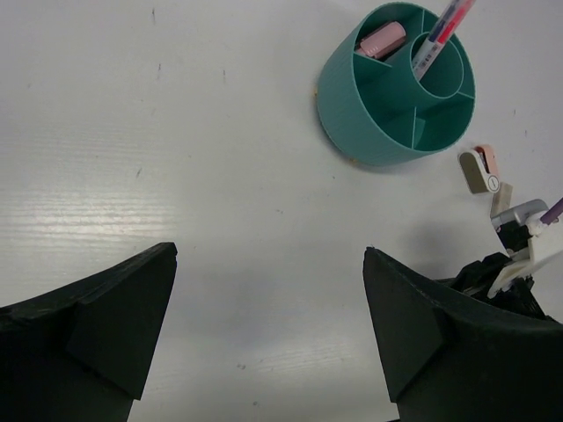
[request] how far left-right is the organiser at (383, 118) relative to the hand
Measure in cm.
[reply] 11.0 cm right.
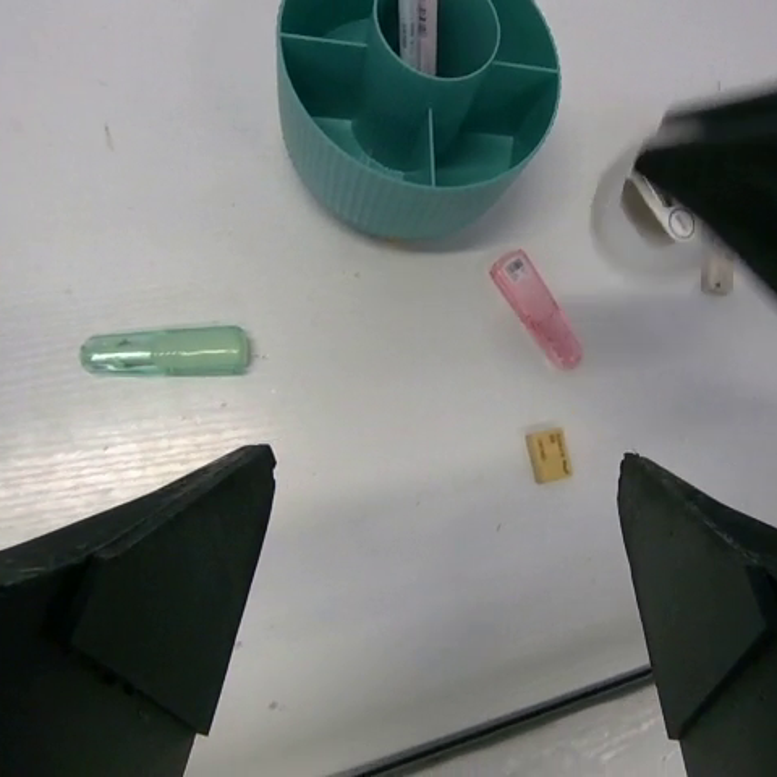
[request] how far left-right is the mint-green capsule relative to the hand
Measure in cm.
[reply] 13.6 cm left.
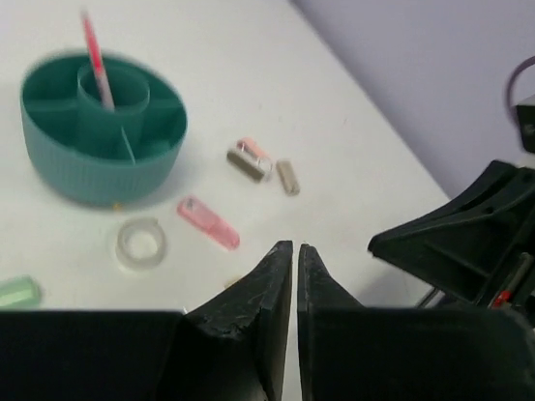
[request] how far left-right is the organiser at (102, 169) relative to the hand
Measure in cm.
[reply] 18.4 cm left.
